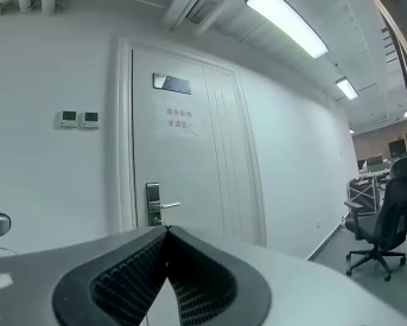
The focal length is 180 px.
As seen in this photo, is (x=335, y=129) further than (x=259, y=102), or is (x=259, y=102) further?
(x=335, y=129)

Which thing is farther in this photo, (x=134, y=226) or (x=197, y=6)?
(x=197, y=6)

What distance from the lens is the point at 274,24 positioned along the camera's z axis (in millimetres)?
1121

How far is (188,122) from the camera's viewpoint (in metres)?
1.094

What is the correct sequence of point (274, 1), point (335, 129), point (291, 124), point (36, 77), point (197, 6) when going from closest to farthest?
point (36, 77) → point (274, 1) → point (197, 6) → point (291, 124) → point (335, 129)

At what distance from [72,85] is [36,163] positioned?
0.437 m

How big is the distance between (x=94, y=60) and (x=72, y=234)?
0.914 m

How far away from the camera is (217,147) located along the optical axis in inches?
47.62

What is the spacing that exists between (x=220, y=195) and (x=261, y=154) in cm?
56.7

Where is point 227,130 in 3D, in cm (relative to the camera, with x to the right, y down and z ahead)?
(17.4, -22.9, 128.8)

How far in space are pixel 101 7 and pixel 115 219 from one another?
135.9cm

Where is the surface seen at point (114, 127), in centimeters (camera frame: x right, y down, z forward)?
(-44.2, -17.5, 80.8)

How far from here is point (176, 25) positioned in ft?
3.639

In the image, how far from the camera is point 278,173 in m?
1.604

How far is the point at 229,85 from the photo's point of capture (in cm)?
138.8

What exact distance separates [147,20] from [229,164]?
121.0cm

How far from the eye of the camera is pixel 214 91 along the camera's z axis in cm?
127.6

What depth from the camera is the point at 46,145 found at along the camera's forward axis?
2.032 ft

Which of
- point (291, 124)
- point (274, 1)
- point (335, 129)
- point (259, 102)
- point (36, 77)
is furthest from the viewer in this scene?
point (335, 129)

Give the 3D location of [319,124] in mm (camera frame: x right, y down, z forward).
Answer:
(1787, -553, 2523)

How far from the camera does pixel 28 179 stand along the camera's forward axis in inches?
22.00

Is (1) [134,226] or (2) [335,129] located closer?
(1) [134,226]

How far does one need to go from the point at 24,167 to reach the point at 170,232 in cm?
87.5
